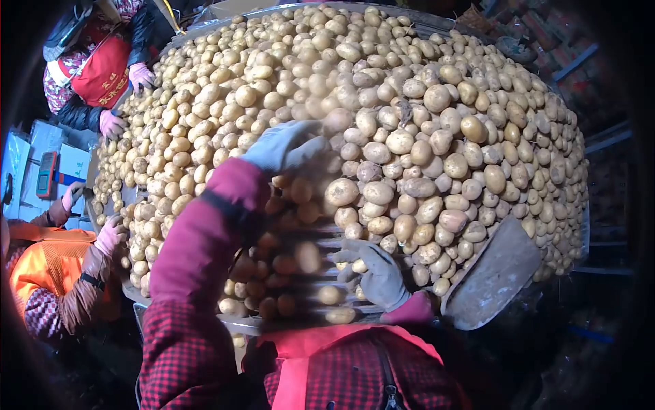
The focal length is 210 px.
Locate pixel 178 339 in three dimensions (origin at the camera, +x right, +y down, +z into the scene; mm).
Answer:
(-136, 124, 135)

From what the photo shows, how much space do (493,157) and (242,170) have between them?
41.0 cm

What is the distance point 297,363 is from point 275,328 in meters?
0.257

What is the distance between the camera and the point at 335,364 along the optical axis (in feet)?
0.539

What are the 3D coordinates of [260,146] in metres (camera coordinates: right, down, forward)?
(-0.098, -0.098, 0.316)

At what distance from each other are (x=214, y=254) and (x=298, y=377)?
0.180m

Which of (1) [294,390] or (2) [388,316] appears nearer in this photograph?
(1) [294,390]

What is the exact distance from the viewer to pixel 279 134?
32.1cm

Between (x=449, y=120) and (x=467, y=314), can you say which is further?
(x=467, y=314)

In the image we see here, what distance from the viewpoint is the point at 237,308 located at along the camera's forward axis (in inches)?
15.43

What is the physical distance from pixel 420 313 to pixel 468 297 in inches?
8.10

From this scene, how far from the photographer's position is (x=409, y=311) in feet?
1.029

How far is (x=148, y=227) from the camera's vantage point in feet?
1.155

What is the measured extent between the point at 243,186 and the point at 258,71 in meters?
0.311

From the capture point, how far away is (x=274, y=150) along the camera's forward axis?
0.308m

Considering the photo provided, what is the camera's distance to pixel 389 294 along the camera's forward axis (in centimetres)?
33.0

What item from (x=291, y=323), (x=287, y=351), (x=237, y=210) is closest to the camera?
(x=287, y=351)

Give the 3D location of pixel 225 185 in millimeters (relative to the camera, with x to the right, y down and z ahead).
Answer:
(-131, -30, 260)

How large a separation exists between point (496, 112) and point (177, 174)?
2.207ft

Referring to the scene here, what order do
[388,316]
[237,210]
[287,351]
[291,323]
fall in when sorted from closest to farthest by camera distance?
[287,351], [237,210], [388,316], [291,323]

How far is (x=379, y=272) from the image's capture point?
0.322m

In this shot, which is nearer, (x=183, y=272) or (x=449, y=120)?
(x=183, y=272)

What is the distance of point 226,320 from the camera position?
1.236 feet
